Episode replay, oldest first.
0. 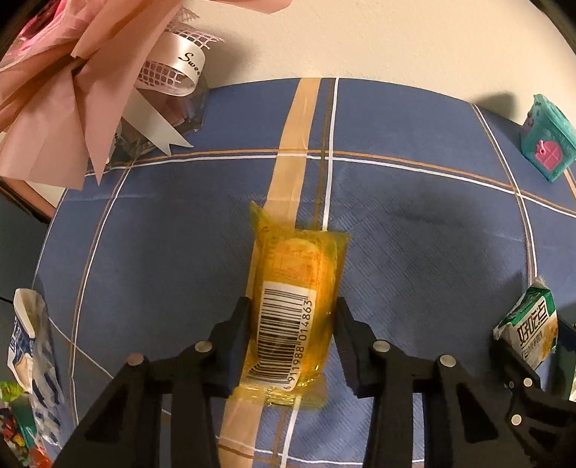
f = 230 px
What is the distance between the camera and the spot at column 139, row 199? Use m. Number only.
0.200
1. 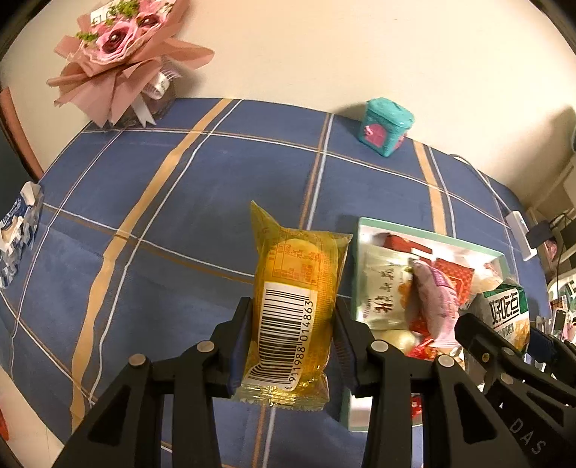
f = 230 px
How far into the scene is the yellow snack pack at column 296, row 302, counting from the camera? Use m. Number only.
0.093
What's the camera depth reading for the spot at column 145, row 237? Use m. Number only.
0.250
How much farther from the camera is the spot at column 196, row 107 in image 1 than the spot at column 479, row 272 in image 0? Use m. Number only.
0.297
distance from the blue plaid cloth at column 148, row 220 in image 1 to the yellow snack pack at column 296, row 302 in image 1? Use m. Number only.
0.256
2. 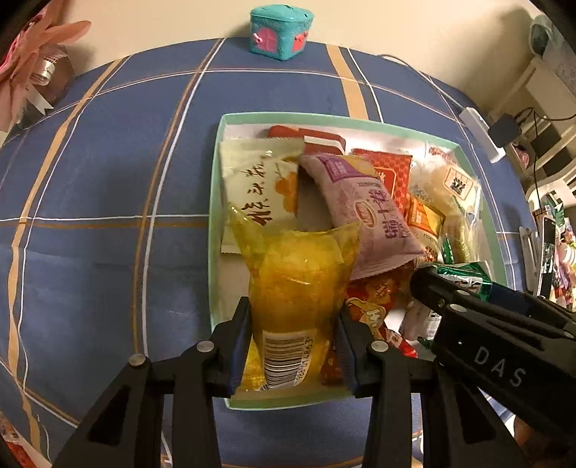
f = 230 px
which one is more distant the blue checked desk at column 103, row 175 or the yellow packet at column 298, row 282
blue checked desk
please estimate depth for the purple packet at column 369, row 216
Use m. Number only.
0.126
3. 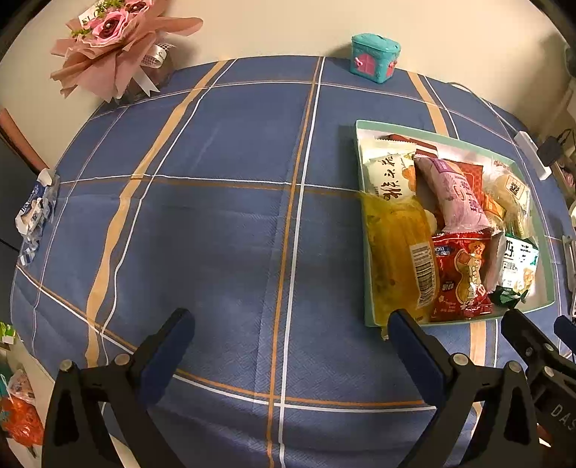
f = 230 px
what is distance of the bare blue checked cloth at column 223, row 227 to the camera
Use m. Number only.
0.227
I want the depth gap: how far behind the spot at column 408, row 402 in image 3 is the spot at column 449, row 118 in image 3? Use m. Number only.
0.149
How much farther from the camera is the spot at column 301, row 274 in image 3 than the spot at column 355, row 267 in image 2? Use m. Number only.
0.081
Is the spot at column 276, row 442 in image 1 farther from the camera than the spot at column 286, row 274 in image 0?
Yes
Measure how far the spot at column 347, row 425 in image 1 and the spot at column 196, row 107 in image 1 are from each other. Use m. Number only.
0.579
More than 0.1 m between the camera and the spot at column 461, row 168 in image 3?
Yes
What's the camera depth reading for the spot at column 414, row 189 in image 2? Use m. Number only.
0.207
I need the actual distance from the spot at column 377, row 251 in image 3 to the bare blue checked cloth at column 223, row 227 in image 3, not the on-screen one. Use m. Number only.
0.148
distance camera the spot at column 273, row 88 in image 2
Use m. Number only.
0.244
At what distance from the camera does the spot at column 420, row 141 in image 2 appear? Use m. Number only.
0.226
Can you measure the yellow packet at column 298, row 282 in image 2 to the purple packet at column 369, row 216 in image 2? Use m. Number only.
0.064
